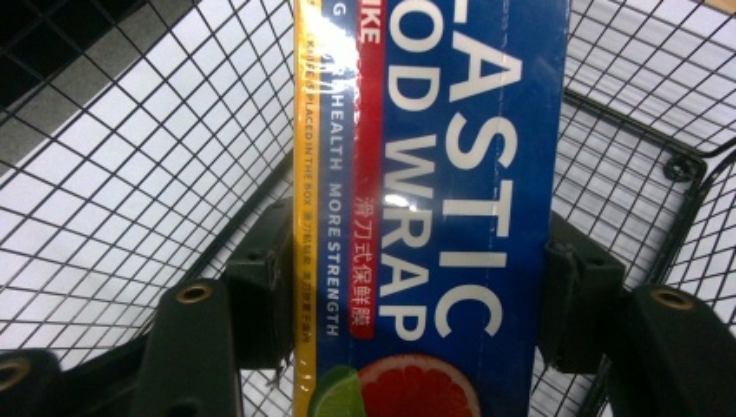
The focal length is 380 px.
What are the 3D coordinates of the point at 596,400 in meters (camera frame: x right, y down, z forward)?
(0.108, 0.091, 0.177)

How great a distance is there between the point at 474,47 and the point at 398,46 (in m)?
0.014

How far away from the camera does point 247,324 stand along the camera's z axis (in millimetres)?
69

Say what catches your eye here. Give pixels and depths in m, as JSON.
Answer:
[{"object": "box", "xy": [434, 200], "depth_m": 0.069}]

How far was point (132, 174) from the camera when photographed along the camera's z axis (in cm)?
23.9

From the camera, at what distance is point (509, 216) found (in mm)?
70

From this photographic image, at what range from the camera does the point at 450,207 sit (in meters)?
0.069

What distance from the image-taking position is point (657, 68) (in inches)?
9.25

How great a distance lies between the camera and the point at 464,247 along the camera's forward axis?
0.230 ft

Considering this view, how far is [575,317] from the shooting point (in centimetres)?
6.7

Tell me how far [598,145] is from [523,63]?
0.615 ft

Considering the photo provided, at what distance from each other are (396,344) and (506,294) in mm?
23

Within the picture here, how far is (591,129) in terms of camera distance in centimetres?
22.4

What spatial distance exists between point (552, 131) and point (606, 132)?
191 mm

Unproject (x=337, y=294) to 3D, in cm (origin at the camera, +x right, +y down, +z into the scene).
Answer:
(-0.6, 1.6, 7.0)

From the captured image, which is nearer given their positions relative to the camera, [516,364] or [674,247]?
[516,364]

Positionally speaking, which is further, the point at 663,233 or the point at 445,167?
the point at 663,233

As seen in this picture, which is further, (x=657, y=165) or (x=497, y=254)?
(x=657, y=165)
